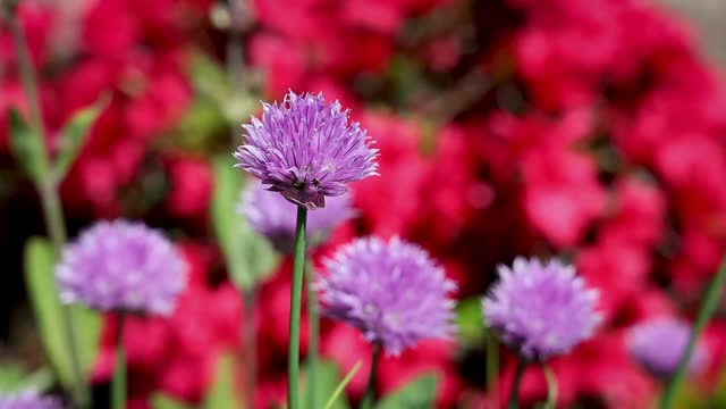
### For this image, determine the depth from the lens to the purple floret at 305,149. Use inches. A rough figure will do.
13 in

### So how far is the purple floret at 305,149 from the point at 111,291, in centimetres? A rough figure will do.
15 cm

